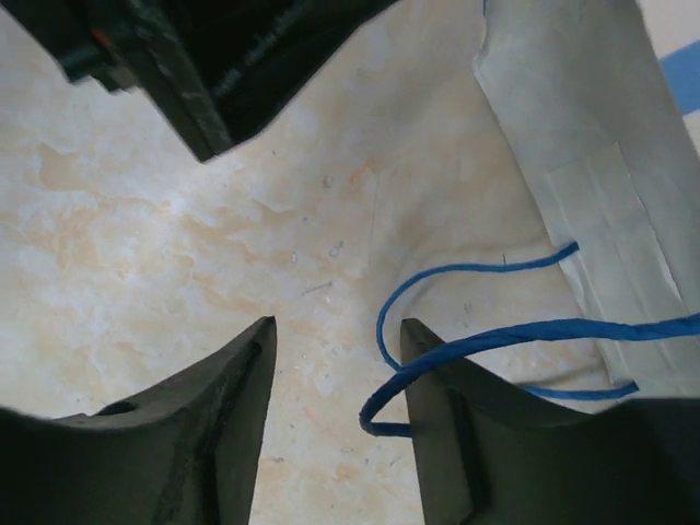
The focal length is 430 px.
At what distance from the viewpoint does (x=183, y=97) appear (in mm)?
87

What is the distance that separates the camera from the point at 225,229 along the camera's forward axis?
0.253 meters

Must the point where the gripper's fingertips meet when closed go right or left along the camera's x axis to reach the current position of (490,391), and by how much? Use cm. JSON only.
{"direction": "right", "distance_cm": 3.1}

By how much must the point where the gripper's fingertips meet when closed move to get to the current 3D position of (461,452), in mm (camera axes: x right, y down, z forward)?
(23, 12, -76)

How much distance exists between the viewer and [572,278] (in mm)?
221

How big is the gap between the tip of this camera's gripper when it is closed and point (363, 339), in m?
0.097

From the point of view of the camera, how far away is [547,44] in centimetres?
21.6

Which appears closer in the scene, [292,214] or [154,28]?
[154,28]

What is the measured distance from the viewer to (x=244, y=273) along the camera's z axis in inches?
9.94

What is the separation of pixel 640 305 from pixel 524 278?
0.192ft

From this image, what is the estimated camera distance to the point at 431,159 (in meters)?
0.230

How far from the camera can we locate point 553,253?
22.2 cm

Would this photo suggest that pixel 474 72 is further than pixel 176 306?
No

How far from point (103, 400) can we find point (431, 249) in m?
0.229

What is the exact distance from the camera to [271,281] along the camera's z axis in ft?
0.820

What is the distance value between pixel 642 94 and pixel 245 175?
0.696 feet

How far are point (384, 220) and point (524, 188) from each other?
7.5cm

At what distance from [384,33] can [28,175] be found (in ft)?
0.788

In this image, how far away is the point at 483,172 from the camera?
0.226 metres

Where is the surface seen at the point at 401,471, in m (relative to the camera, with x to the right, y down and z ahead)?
(0.030, 0.117, 0.243)

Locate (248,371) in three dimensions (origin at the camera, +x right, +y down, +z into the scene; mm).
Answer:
(-24, 25, 101)

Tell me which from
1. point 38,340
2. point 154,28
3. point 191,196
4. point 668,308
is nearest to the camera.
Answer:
point 154,28

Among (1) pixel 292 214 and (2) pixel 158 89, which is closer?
(2) pixel 158 89

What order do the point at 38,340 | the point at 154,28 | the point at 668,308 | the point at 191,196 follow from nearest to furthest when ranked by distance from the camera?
the point at 154,28
the point at 668,308
the point at 191,196
the point at 38,340

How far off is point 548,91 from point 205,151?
18.8cm

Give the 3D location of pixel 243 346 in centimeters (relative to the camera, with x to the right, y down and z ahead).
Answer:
(-2.7, 2.1, 11.0)

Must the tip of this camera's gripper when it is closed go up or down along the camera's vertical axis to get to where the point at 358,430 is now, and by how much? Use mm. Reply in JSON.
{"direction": "down", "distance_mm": 74}
